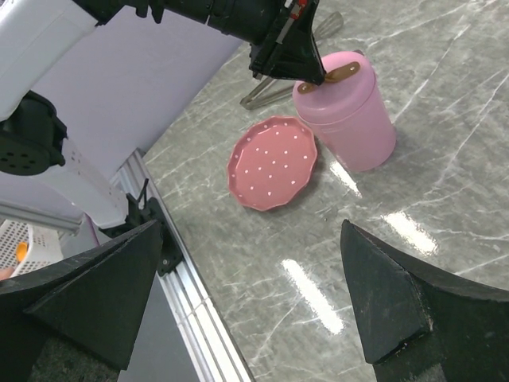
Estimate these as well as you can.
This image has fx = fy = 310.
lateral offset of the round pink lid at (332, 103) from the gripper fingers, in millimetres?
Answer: right: 92 mm
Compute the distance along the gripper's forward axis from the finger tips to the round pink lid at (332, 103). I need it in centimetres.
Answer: 24.4 cm
